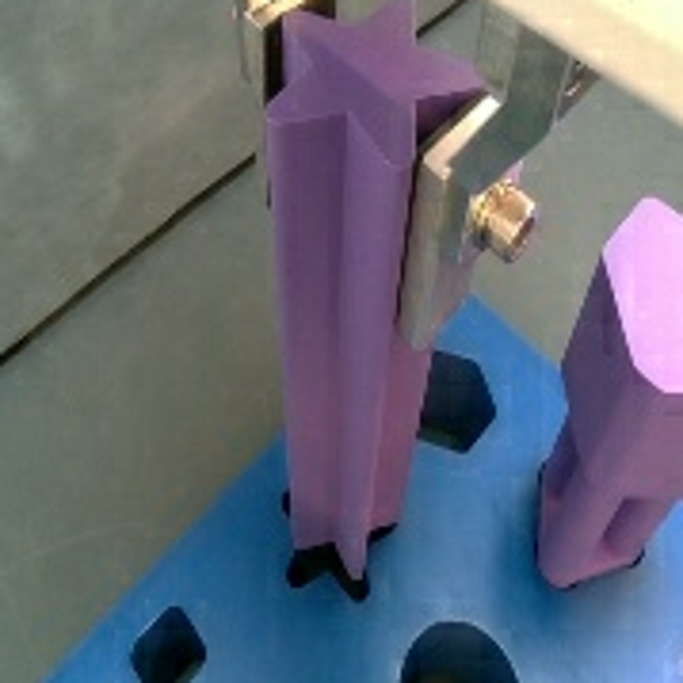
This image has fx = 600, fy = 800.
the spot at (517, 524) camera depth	24.1 cm
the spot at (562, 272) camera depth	37.7 cm
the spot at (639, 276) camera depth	16.6 cm
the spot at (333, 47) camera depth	12.5 cm
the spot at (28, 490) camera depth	29.9 cm
